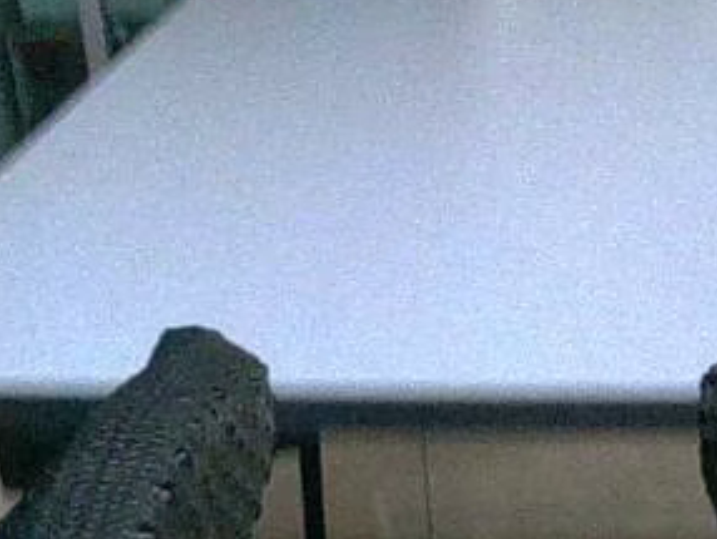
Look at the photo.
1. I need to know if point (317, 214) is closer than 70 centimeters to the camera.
Yes.
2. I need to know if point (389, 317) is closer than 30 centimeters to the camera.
No.
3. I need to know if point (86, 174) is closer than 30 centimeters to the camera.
No.
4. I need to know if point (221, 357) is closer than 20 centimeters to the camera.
Yes.
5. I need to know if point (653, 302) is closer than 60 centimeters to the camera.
Yes.
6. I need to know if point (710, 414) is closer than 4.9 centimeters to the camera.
No.
